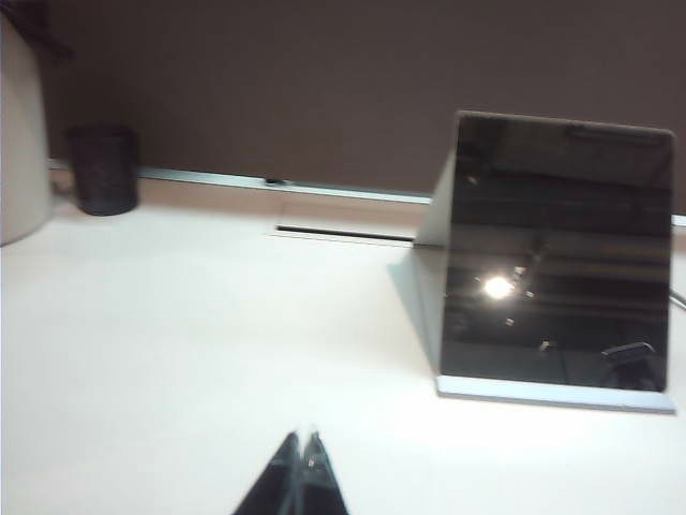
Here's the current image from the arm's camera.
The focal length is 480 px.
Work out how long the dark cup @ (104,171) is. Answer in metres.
Roughly 0.111 m
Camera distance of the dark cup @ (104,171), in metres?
Roughly 0.578 m
